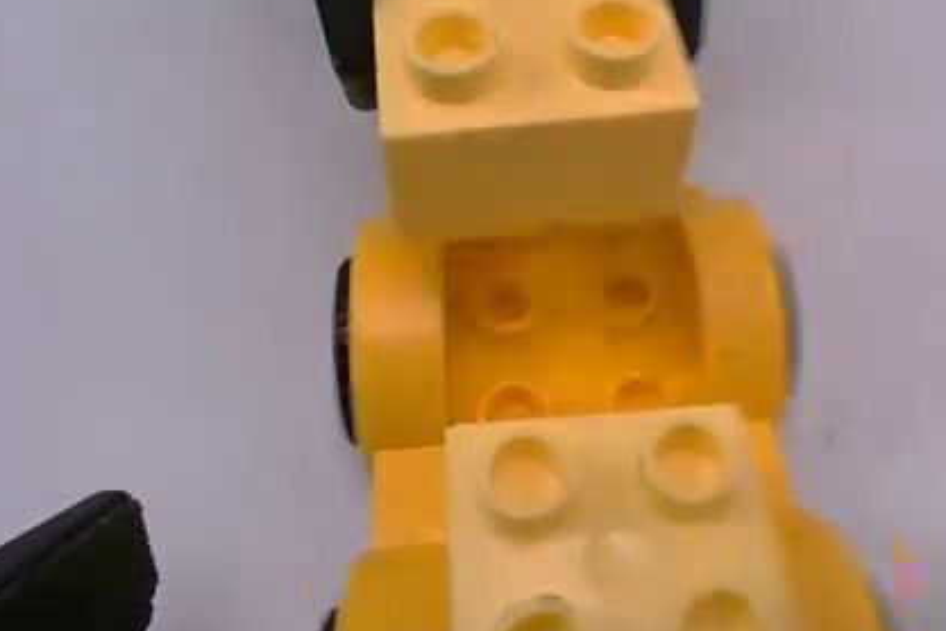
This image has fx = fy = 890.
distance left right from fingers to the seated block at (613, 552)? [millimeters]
4 millimeters right.

